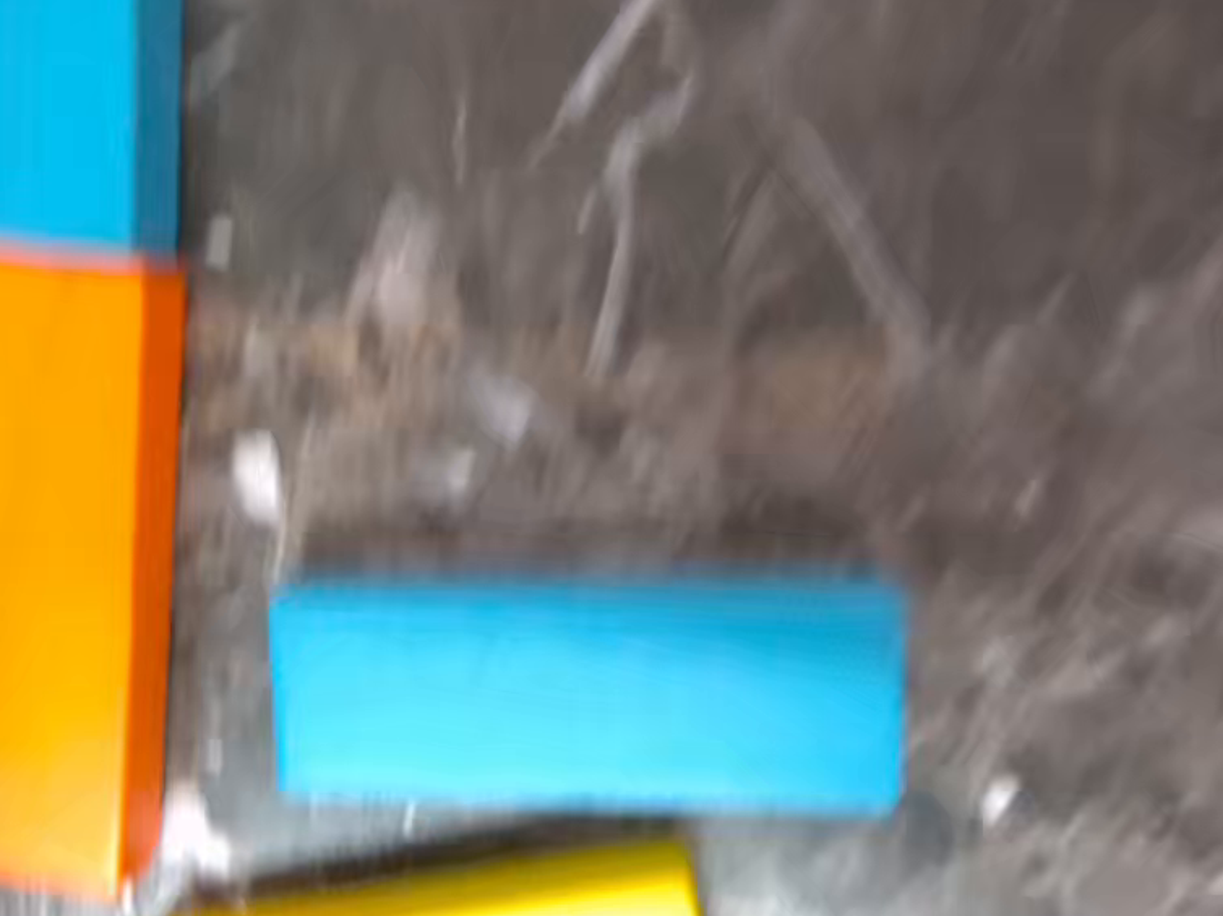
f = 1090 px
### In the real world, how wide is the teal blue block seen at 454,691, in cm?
3.1 centimeters

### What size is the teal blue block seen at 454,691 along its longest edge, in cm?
8.9 centimeters

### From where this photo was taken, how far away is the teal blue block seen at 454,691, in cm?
15.5 centimeters

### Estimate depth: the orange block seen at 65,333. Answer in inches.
6.1 inches

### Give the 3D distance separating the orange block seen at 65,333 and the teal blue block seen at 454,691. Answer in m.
0.073 meters

